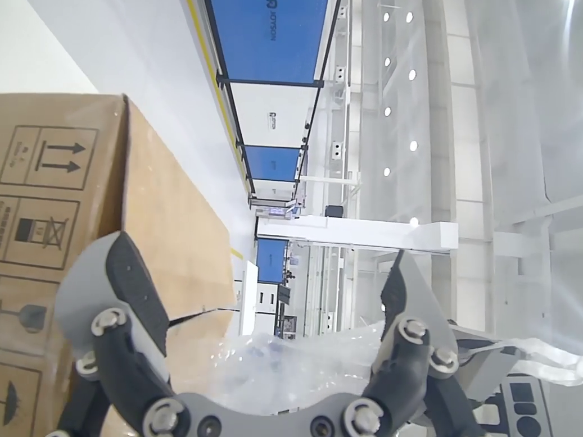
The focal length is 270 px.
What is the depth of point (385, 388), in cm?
6.7
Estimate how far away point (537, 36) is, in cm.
368.9
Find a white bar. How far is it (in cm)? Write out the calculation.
Pixel: (439, 237)
Opposite edges: (257, 228), (457, 238)
Span in the image = √((457 - 257)² + (238 - 228)²) = 200 px
Physical span ≈ 411.4 cm
Distance = focal length × physical span / span in the image = 270 × 411.4 / 200 = 555.4 cm
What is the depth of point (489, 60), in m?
4.641
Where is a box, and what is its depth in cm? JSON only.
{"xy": [9, 183], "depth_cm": 12.7}
